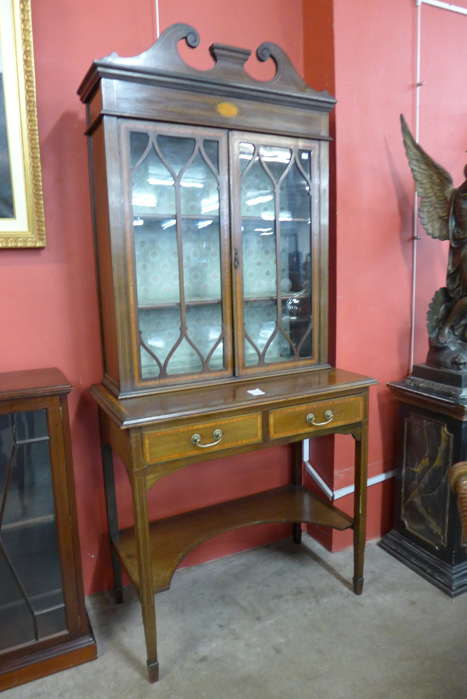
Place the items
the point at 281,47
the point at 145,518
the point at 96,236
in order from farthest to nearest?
the point at 281,47, the point at 96,236, the point at 145,518

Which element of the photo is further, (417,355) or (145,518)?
(417,355)

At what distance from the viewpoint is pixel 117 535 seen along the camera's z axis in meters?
1.91

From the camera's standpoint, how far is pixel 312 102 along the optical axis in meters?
1.80

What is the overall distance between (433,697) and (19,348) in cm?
187

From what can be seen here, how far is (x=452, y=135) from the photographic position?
236cm

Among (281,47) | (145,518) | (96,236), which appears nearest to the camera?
(145,518)

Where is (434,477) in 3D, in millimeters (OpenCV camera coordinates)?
(905, 577, 2080)

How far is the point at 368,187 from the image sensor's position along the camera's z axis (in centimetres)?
215

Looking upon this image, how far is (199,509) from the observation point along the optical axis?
2.07 meters

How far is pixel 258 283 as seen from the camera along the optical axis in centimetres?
187

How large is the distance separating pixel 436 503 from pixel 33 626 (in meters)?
1.69

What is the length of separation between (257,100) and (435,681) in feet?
6.99

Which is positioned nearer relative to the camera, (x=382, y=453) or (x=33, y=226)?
(x=33, y=226)

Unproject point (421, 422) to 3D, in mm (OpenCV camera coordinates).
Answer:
(865, 335, 2131)

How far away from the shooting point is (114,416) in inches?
57.6

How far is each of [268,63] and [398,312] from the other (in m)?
1.33

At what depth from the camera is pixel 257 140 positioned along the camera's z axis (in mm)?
1742

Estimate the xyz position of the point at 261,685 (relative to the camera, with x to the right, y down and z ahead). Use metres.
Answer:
(0.10, 1.13, 1.56)

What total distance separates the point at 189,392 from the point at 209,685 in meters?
0.99

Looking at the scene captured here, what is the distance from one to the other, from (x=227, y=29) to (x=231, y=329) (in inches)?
52.6

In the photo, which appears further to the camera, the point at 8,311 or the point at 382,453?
the point at 382,453

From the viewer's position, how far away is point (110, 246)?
1.55 metres
